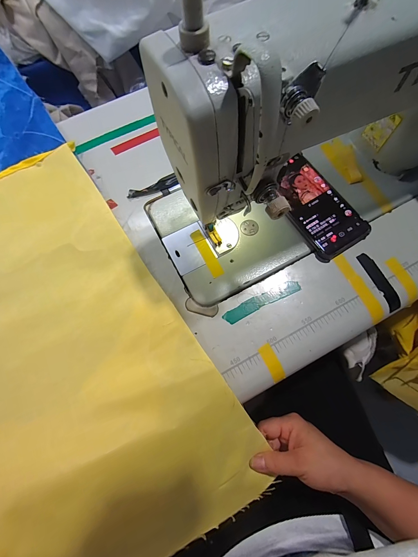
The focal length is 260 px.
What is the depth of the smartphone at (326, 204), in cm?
35.9
